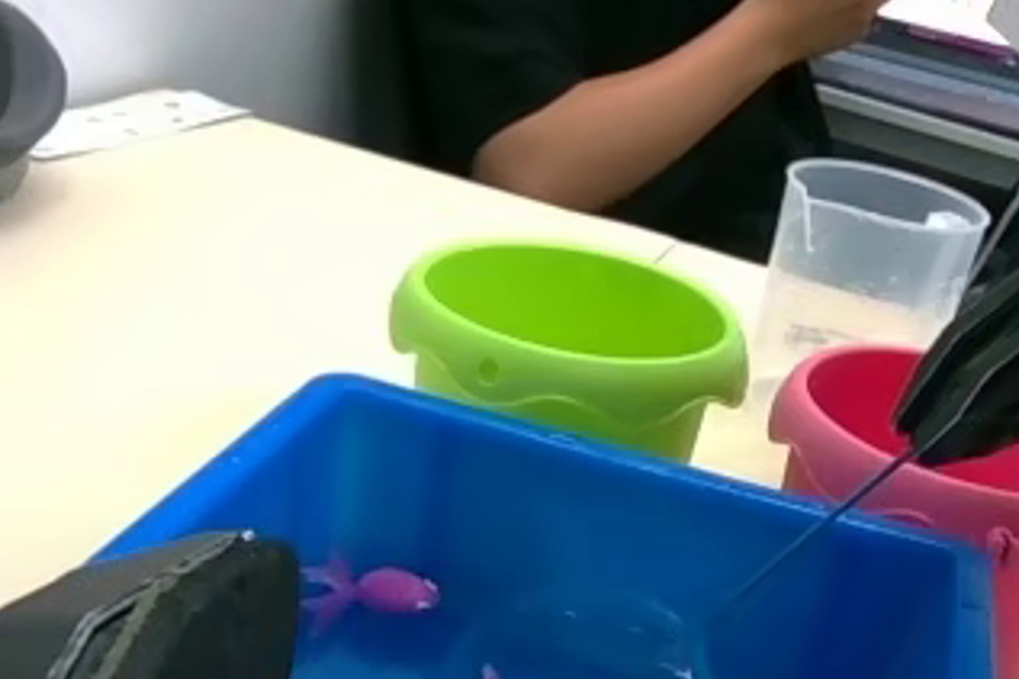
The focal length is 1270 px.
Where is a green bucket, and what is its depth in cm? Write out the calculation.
Pixel: (554, 371)
Edges: (395, 289), (743, 384)
Size in the image = √((743 - 395)² + (384 - 289)²) = 361 px
Actual size ≈ 11.6 cm
Depth = focal length × actual size / size in the image = 1270 × 11.6 / 361 = 40.8 cm
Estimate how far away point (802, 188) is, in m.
0.56
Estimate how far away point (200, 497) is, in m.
0.29
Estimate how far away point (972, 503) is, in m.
0.34
